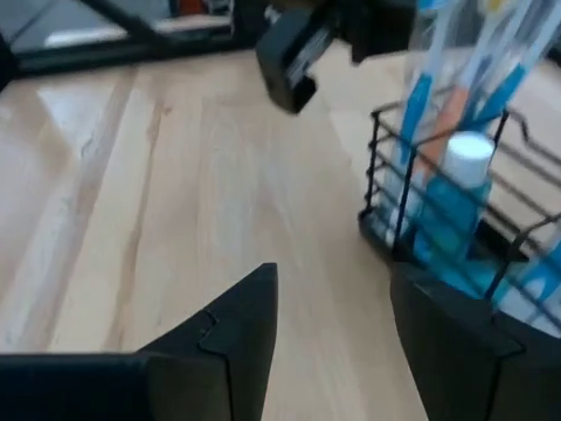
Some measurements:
jaw tip to the toothbrush near (494,107) distance (centimetres)	16.2
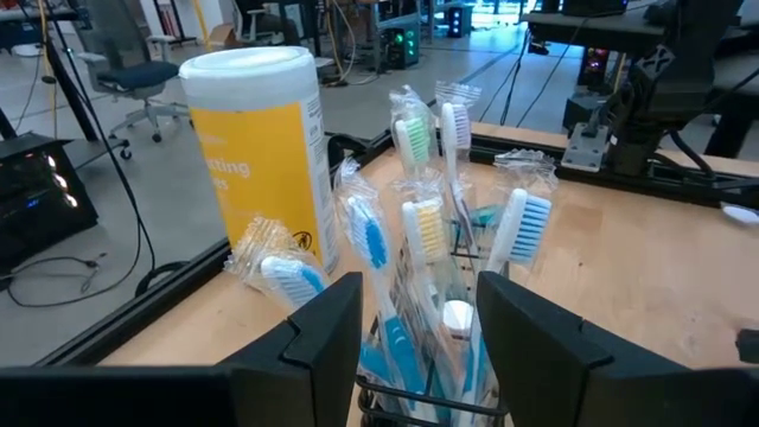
jaw tip to the toothbrush near (368,235) distance (centimetres)	3.9
